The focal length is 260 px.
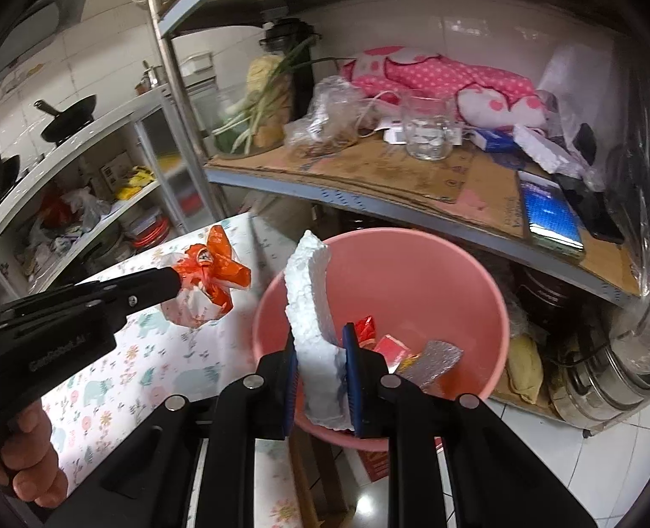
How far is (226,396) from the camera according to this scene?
6.9 centimetres

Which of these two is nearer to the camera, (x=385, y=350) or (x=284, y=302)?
(x=284, y=302)

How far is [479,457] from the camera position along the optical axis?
0.04 m

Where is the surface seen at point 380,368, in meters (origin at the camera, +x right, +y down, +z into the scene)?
(0.021, 0.039, 0.090)

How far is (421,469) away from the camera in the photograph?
0.143ft

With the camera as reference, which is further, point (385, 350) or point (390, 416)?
point (385, 350)

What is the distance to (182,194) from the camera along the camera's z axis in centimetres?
90.3

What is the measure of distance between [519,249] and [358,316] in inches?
9.22

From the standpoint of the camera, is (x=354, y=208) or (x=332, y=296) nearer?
(x=332, y=296)

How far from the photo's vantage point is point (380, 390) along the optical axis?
7.6cm

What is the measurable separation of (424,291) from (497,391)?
1.256 feet

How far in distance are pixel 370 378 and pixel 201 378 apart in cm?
18.5

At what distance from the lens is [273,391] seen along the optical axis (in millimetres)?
78

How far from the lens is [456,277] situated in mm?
247

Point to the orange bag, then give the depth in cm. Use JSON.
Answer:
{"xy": [212, 274], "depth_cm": 15.8}

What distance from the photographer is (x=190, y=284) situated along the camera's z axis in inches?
5.80

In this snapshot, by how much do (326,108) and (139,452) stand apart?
1.306 ft

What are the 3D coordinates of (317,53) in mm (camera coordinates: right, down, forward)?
(-17, -519, 487)
